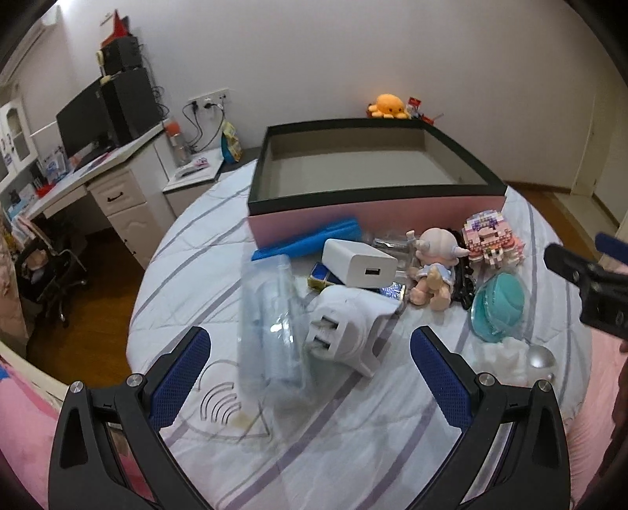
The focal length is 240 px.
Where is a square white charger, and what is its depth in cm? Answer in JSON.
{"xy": [359, 263], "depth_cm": 15.9}
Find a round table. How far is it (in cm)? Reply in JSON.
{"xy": [353, 451], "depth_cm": 11.1}
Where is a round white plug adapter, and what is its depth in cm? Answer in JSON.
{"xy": [345, 330], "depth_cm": 12.1}
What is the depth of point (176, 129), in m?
1.040
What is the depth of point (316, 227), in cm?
22.1
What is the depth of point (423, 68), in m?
0.938
